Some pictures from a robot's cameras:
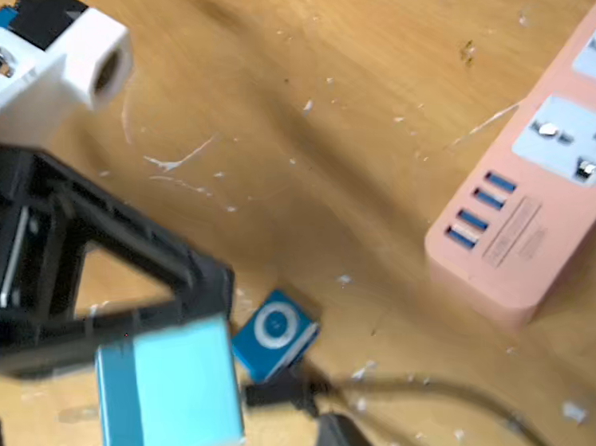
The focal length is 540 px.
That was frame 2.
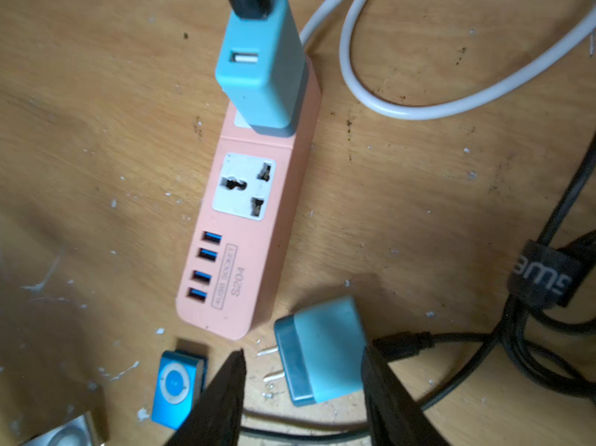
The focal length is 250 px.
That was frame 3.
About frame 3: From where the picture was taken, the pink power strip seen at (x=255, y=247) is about 5 in away.
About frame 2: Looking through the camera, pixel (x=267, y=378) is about 11 in away.
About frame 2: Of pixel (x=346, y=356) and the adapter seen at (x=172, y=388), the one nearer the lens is the adapter seen at (x=172, y=388).
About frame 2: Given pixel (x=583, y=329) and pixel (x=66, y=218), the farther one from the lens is pixel (x=583, y=329).
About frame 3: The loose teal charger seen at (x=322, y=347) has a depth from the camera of 5 in.
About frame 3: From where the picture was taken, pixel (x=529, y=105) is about 6 in away.
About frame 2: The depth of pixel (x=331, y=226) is 13 in.
